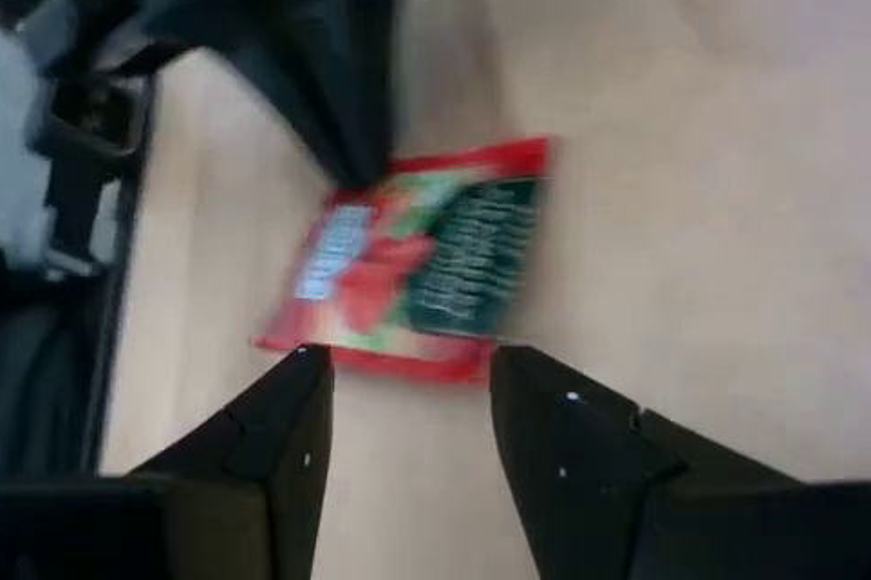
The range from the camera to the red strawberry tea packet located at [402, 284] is 150 millimetres.
